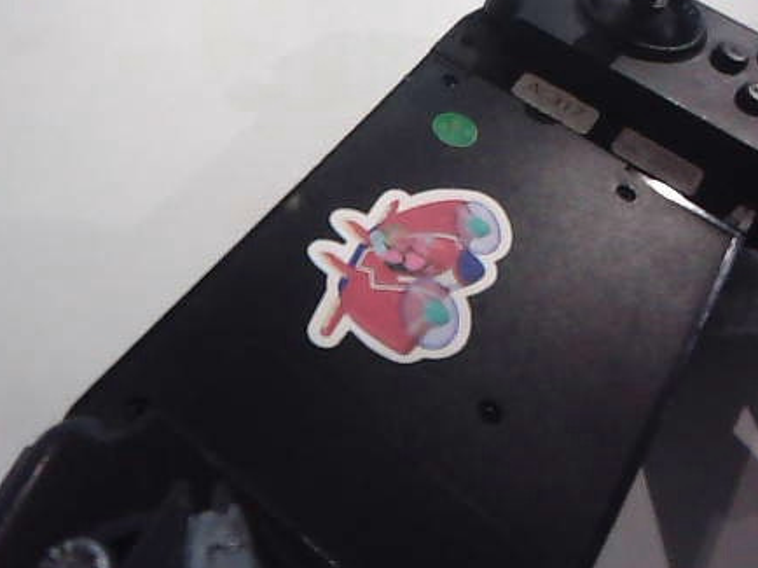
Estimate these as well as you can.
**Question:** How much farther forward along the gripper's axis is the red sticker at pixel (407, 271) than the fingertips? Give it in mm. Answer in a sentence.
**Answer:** In the pointing direction, the distance still to close between the jaws and the red sticker at pixel (407, 271) is 65 mm.

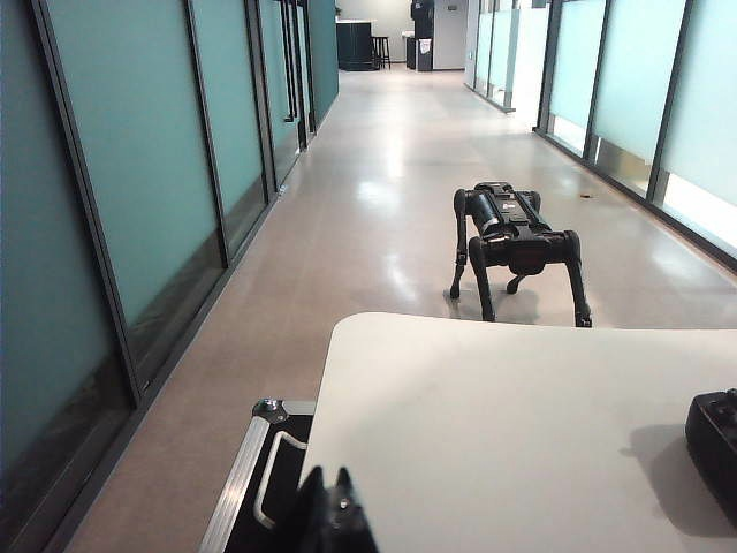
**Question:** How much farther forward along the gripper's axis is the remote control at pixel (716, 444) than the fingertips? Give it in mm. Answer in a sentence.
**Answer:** In the pointing direction, the distance still to close between the jaws and the remote control at pixel (716, 444) is 223 mm.

